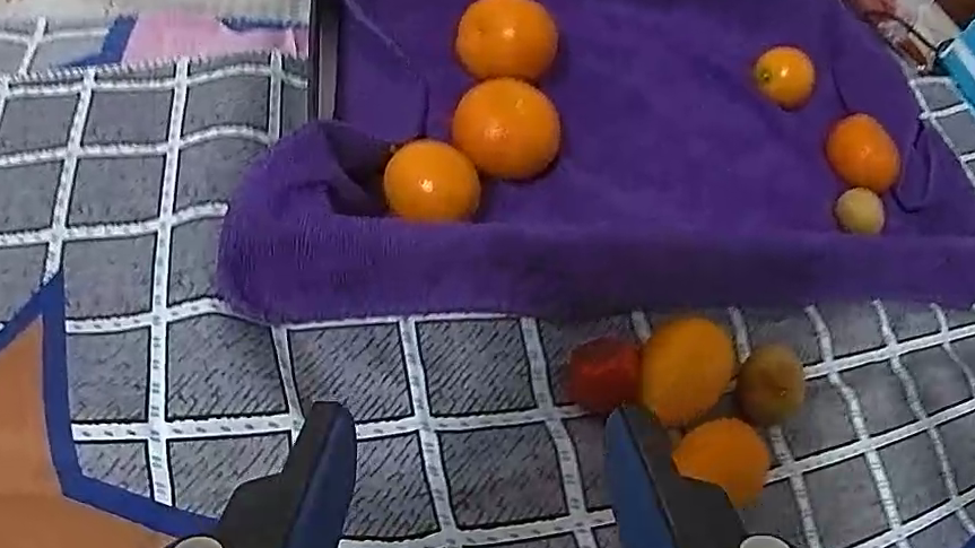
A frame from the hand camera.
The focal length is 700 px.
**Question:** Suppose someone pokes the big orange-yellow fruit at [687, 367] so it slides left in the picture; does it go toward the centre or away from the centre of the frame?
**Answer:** Toward the centre

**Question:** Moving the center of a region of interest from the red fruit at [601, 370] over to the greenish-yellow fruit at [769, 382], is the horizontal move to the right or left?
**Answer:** Right

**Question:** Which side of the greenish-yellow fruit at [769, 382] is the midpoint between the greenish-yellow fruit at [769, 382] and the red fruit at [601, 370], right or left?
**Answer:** Left

